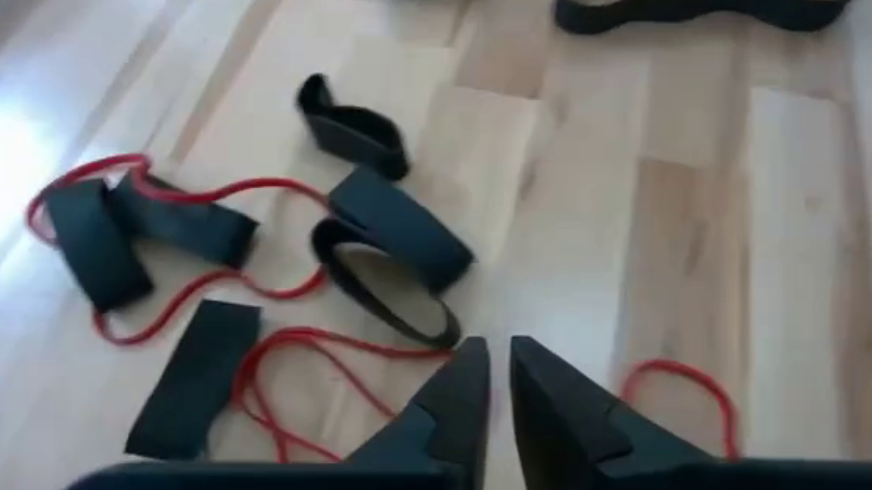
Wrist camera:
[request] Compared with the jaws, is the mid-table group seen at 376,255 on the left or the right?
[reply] Left.
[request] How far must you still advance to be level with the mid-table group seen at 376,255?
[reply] 77 mm.
